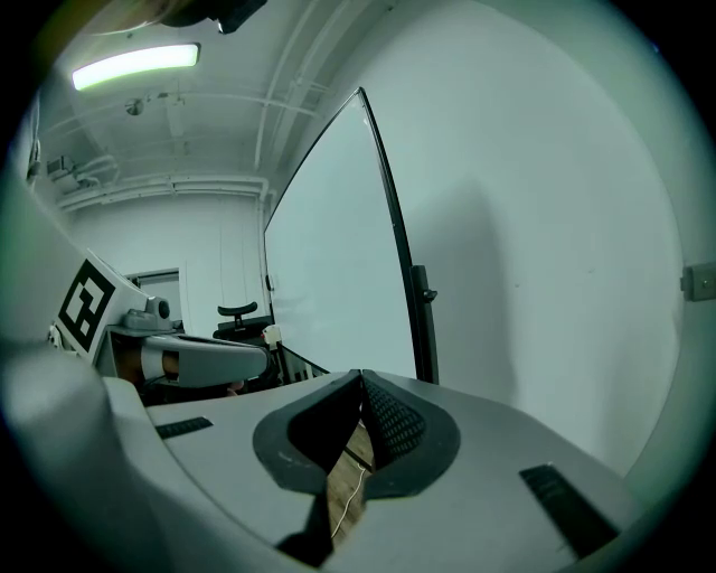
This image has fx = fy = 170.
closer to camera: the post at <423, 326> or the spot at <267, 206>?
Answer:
The post at <423, 326>
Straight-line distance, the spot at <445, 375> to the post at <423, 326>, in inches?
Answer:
Roughly 20.6 inches
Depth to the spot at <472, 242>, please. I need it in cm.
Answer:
Roughly 52.4 centimeters
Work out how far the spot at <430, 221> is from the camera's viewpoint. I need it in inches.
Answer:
Roughly 25.3 inches
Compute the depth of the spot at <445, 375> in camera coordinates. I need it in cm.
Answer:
Roughly 62.6 centimeters
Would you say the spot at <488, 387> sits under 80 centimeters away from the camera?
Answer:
Yes
